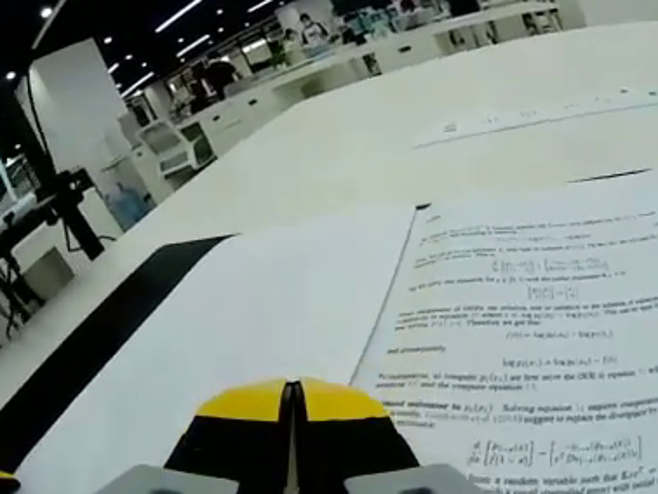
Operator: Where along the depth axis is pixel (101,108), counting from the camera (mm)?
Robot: 3769 mm
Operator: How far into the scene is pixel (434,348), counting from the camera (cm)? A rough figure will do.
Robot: 13 cm
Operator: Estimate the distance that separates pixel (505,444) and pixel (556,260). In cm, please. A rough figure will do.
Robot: 9 cm
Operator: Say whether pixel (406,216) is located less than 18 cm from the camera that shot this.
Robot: no
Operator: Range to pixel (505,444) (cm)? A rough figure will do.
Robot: 9 cm
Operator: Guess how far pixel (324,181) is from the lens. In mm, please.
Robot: 362 mm
